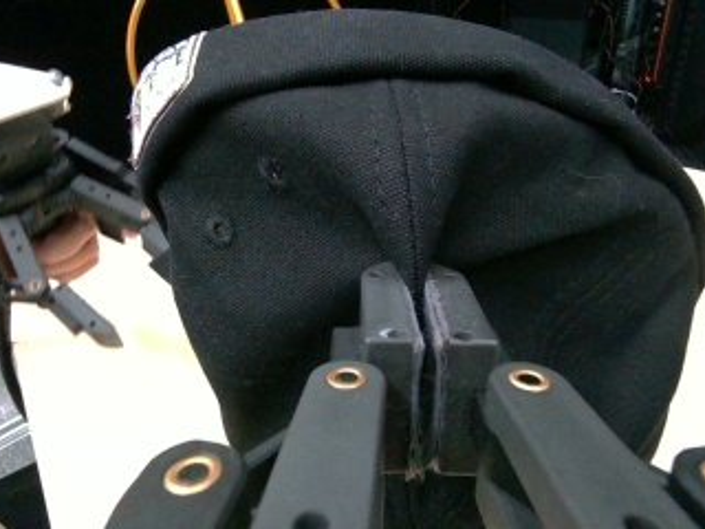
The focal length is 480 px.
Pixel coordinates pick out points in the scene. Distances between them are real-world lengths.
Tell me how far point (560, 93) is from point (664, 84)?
199.9 cm

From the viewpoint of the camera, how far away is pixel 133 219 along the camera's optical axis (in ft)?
0.914

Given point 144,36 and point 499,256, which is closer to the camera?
point 499,256

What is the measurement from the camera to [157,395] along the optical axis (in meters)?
0.349

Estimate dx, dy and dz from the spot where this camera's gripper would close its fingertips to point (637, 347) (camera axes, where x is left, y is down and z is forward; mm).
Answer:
(-65, 15, 13)

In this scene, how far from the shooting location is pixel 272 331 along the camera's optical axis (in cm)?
10.7

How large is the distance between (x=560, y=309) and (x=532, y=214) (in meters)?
0.029

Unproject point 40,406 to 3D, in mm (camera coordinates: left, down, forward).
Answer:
(235, 107, 362)

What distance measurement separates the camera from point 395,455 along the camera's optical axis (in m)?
0.082

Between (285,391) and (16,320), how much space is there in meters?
0.459

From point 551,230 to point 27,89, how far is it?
26.6 centimetres

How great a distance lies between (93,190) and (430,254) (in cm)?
25.4

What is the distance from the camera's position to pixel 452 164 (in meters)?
0.092

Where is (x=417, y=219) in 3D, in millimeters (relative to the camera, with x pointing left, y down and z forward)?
(-13, -9, 93)

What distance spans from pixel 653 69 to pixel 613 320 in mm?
1984

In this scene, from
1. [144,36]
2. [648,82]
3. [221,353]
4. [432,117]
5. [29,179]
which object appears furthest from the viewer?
[648,82]

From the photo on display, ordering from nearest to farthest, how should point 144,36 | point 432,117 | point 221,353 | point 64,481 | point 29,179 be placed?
point 432,117, point 221,353, point 29,179, point 64,481, point 144,36

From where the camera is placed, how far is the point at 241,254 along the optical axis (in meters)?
0.110

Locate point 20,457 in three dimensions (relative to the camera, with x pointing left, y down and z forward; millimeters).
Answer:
(784, 457, 1138)

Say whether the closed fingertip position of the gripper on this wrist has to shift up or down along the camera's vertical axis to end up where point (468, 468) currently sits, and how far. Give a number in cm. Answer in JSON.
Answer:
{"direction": "down", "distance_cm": 2.8}

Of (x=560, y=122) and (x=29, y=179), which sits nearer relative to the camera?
(x=560, y=122)

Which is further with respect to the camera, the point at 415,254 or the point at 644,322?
the point at 644,322

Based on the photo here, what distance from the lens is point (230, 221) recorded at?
109 mm

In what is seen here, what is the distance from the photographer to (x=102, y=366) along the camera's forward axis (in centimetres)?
38.6

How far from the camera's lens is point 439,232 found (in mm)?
102

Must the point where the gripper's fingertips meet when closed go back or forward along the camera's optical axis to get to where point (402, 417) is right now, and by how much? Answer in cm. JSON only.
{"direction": "back", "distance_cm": 3.3}

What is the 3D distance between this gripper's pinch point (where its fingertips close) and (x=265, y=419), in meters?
0.051
